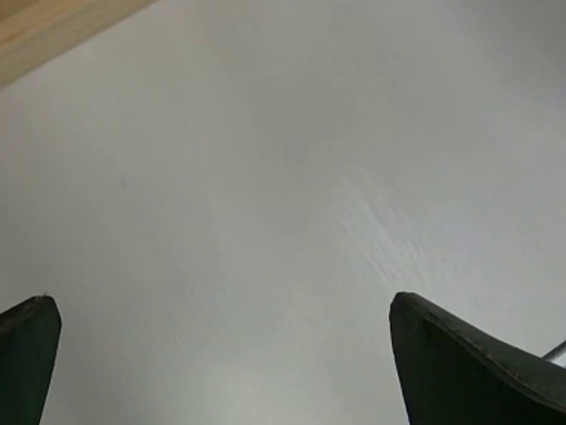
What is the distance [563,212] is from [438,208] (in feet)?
0.33

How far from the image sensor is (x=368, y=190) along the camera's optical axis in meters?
0.45

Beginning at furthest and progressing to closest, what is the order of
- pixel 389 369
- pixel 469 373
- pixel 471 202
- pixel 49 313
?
pixel 471 202
pixel 389 369
pixel 49 313
pixel 469 373

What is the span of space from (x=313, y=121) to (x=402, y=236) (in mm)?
109

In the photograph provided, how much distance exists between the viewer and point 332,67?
0.46m

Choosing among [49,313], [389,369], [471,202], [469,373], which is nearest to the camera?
[469,373]

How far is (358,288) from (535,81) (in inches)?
8.71

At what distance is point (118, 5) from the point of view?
414mm

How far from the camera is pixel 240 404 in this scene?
40.7cm

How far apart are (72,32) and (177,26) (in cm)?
8.0

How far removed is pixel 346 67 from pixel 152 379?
275 mm

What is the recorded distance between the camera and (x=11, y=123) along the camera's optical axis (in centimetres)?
40.9

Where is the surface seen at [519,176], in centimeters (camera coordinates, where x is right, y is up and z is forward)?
(18.1, 2.7, 47.2)

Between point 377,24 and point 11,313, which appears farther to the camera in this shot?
point 377,24

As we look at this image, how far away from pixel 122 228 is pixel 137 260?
0.083ft

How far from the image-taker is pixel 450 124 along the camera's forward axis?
1.538 ft

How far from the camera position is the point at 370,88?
0.46 meters

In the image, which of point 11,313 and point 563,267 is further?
point 563,267

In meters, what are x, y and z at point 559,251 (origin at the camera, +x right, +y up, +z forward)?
(0.210, -0.030, 0.468)

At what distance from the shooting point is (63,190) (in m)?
0.41

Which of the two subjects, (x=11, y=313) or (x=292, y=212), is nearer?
(x=11, y=313)

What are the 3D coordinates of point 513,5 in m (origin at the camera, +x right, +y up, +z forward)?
(0.184, 0.166, 0.494)

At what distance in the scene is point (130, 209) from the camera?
1.362 feet
